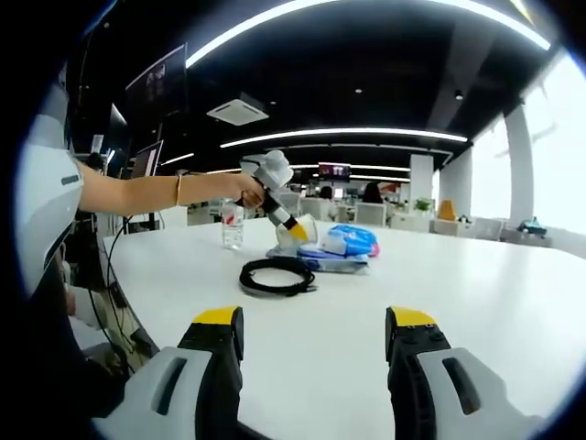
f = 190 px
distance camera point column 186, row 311 0.19 metres.
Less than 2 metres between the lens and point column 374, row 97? No.
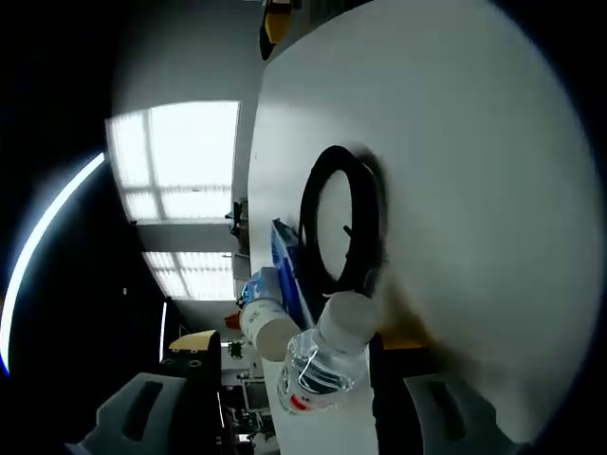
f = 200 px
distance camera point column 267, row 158 0.68 metres.
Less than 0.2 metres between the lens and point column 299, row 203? No.
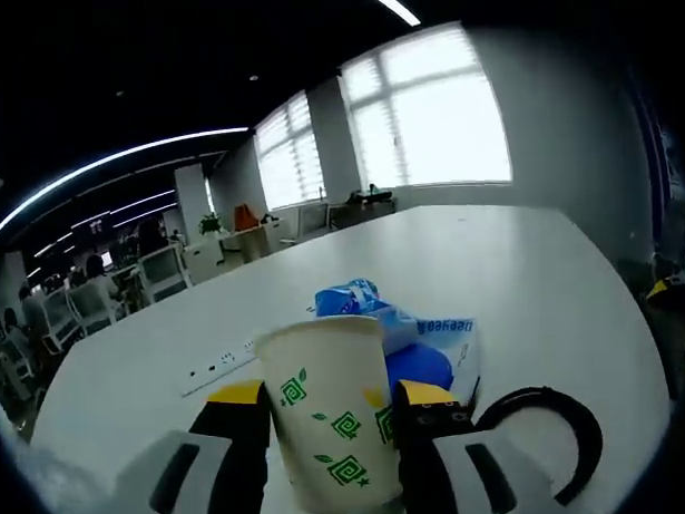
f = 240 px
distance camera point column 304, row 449 0.07 metres.
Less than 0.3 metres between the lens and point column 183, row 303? No.
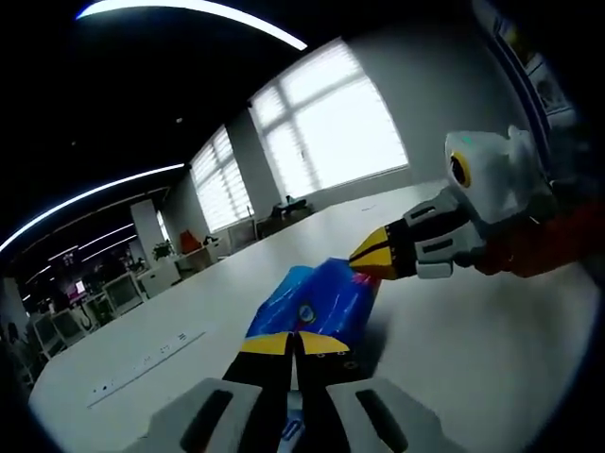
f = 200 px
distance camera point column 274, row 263 0.59 metres.
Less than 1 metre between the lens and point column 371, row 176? No.
